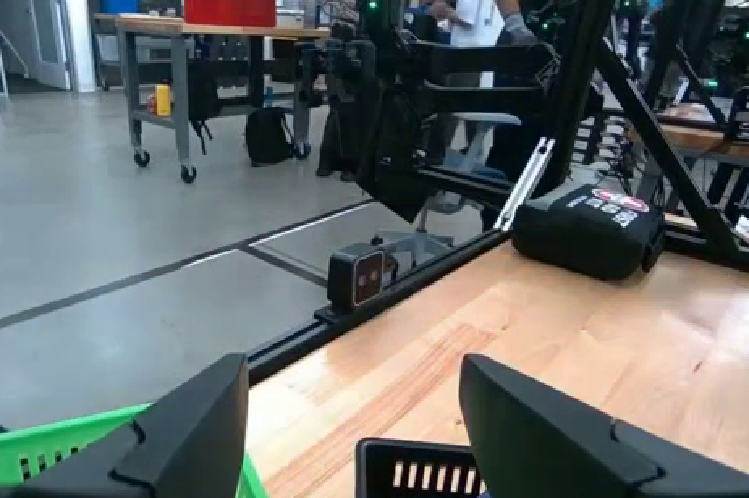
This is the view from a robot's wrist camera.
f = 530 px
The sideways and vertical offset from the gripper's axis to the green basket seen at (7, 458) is 14.6 centimeters left and 9.6 centimeters down.
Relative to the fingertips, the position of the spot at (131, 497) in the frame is lower.
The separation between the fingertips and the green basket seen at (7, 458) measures 19.9 centimeters.
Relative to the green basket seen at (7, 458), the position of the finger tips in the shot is higher.
